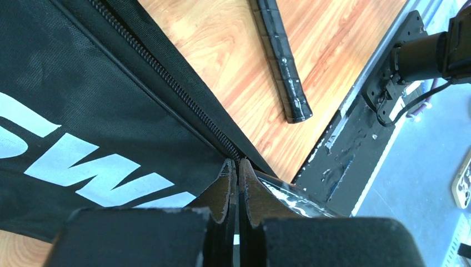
[request] Would the gripper still be short of the black racket handle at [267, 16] after advancing 30 cm in the direction it points?
[a] Yes
[b] No
[reply] b
[request] How long is a straight line from the fingertips to the bag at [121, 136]?
[a] 14.3 cm
[b] 20.7 cm
[c] 9.8 cm
[reply] c
[request] Looking at this photo, what's the depth of the zipper?
[a] 10.7 cm
[b] 17.3 cm
[c] 28.0 cm
[d] 45.4 cm
[reply] b
[request] How far do I shift left or right to line up with the zipper?
[a] right: 5.8 cm
[b] left: 5.8 cm
[reply] b
[request] The black racket handle: left or right of the hand?
[a] right
[b] left
[reply] a
